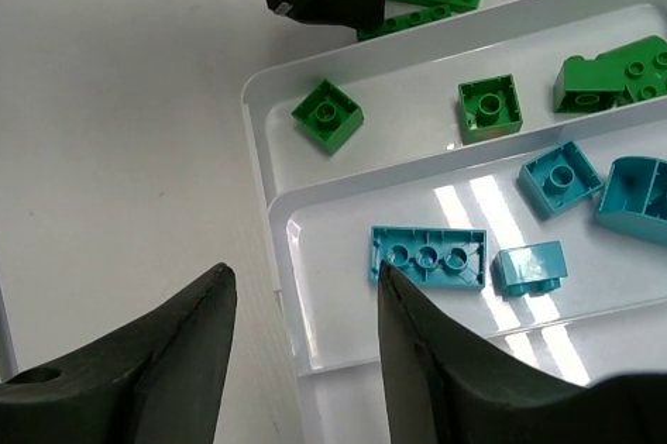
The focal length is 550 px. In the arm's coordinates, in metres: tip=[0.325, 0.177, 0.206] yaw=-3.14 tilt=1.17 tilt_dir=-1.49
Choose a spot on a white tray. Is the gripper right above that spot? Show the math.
White tray: at (636, 306)
Spot straight below the gripper: (372, 331)
Offset right in the image ≈ 0.146 m
Offset up in the image ≈ 0.012 m
Image right, in the arm's axes = (cos(yaw), sin(yaw)) = (cos(-3.14), sin(-3.14)) = (-1.000, -0.002)
Image up, in the arm's axes = (-sin(yaw), cos(yaw)) = (0.002, -1.000)
Move = offset right × image right + offset up × image up = 0.146 × (-1.000, -0.002) + 0.012 × (0.002, -1.000) = (-0.146, -0.012) m
Target = tip + move = (0.325, 0.177) + (-0.146, -0.012) = (0.179, 0.165) m
Length of the move = √((-0.146)² + (-0.012)²) = 0.146 m
Lined up (within 0.02 m)? 0.146 ≥ 0.02, so no
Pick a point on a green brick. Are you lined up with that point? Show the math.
Green brick: at (330, 116)
Spot straight below the gripper: (372, 331)
Offset right in the image ≈ -0.024 m
Offset up in the image ≈ 0.134 m
Image right, in the arm's axes = (cos(yaw), sin(yaw)) = (cos(-3.14), sin(-3.14)) = (-1.000, -0.002)
Image up, in the arm's axes = (-sin(yaw), cos(yaw)) = (0.002, -1.000)
Move = offset right × image right + offset up × image up = -0.024 × (-1.000, -0.002) + 0.134 × (0.002, -1.000) = (0.024, -0.134) m
Target = tip + move = (0.325, 0.177) + (0.024, -0.134) = (0.349, 0.043) m
Length of the move = √(0.024² + (-0.134)²) = 0.136 m
Lined up (within 0.02 m)? 0.136 ≥ 0.02, so no
